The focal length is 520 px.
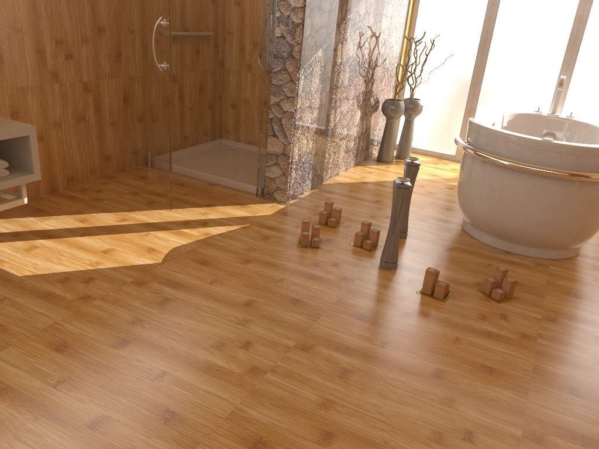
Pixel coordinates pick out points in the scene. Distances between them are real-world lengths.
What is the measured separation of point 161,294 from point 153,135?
1.61m

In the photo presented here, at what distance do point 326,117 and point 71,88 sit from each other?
5.34 ft

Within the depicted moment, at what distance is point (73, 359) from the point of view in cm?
181

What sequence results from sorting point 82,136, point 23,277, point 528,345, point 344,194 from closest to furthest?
point 528,345
point 23,277
point 82,136
point 344,194

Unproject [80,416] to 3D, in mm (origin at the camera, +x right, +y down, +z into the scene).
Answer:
(-663, 582, 1570)

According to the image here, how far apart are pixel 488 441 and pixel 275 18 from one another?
2.47 m

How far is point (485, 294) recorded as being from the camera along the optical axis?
2512 millimetres

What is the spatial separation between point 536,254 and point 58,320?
249 centimetres

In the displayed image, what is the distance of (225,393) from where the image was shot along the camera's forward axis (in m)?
1.72

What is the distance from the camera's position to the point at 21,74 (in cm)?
286

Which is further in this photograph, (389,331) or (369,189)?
(369,189)

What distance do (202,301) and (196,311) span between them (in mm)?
84

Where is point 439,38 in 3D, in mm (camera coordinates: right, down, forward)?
(1257, -1678, 4672)

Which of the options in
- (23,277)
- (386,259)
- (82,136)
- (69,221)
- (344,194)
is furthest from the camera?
(344,194)

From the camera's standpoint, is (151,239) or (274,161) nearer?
(151,239)

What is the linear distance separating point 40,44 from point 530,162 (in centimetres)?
274

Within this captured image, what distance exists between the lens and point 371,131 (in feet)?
14.8

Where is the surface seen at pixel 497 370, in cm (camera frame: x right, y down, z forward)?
(75, 56, 197)

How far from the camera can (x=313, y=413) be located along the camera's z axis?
1.67m

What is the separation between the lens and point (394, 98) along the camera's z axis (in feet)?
14.5

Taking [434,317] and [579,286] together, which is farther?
[579,286]

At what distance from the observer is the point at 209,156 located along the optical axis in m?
4.23

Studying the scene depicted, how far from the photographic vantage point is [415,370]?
1.92m
